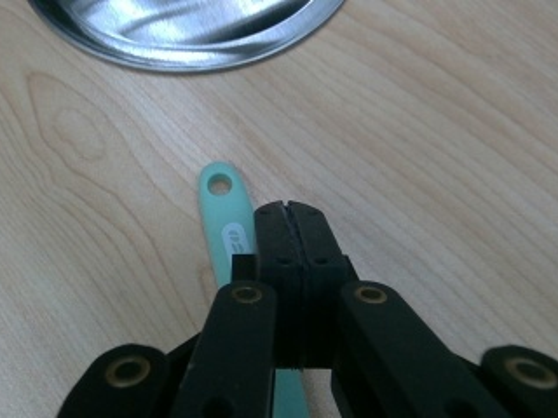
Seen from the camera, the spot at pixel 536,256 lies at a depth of 13.1 cm.
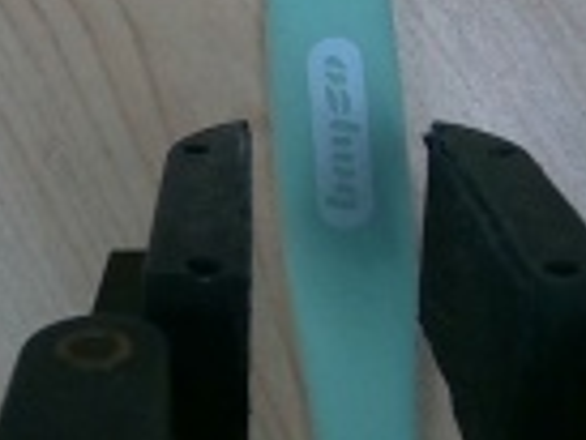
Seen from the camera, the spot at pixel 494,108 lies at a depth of 12.9 cm.
